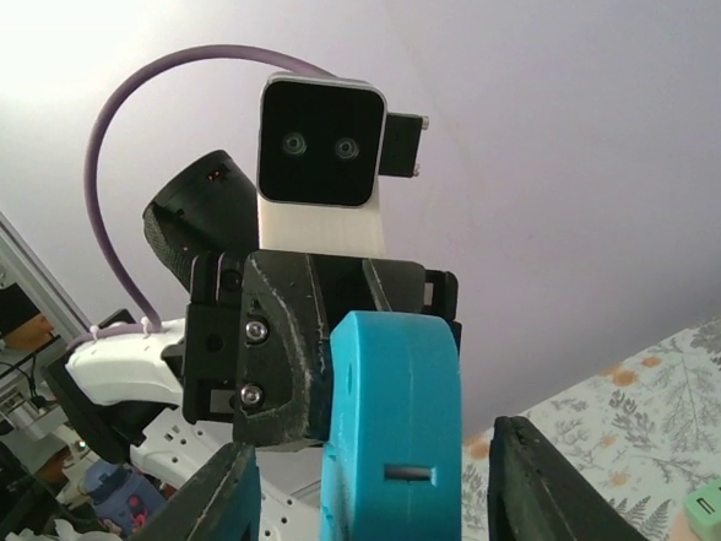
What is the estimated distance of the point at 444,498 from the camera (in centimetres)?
7.5

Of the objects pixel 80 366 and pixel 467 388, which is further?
pixel 467 388

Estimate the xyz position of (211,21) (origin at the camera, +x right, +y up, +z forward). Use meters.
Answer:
(-0.178, 0.295, 0.621)

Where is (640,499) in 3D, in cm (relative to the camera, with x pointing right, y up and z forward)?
(27.4, -22.5, 52.0)

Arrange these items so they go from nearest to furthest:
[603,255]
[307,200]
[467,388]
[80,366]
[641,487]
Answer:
[307,200] < [80,366] < [641,487] < [603,255] < [467,388]

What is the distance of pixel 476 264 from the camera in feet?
2.357

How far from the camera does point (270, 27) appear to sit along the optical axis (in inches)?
24.61

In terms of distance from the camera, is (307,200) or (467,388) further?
(467,388)

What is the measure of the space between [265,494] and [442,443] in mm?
450

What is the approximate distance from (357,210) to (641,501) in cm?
49.2

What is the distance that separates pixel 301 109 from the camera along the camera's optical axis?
0.579 feet

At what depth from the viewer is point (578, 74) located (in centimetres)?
65.0

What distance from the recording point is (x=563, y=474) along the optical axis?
7.0cm

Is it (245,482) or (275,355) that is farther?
(275,355)

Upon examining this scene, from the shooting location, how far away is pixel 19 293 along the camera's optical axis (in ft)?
2.622

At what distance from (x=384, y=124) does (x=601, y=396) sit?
0.605 metres

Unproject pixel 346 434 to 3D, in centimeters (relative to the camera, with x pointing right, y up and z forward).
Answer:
(-0.2, -2.6, 8.4)

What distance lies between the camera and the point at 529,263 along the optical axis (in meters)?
0.718

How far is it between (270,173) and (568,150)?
1.921ft

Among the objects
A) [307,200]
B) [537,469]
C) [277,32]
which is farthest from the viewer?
[277,32]

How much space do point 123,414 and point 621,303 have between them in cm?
64.1

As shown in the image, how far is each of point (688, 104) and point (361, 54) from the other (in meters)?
0.406

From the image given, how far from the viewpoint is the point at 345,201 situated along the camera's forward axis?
19.0cm
